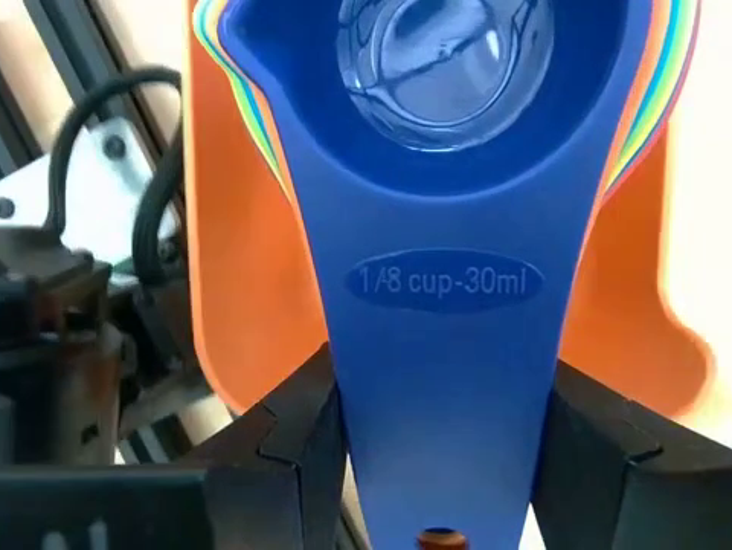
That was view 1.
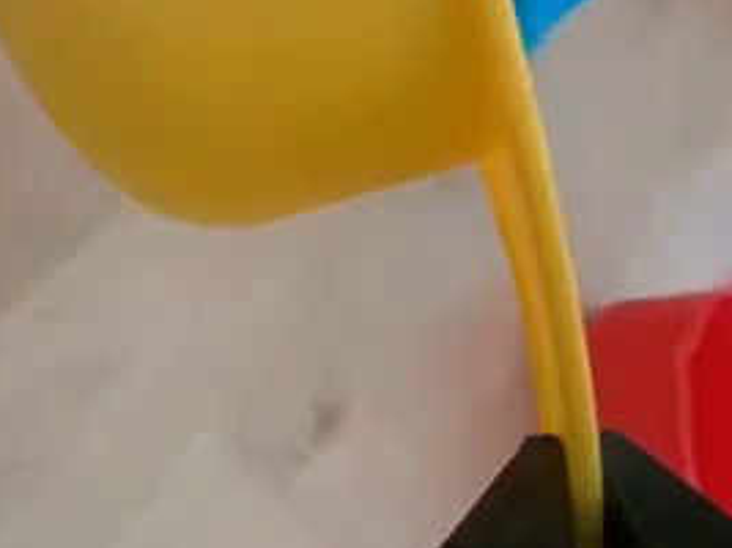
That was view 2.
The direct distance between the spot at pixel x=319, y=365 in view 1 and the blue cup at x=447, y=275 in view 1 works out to 1.3 inches.
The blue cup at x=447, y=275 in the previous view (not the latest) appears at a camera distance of 2.6 inches.
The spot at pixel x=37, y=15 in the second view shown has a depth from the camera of 3.3 inches.
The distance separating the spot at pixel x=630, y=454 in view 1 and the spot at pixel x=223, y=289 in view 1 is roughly 4.9 inches.
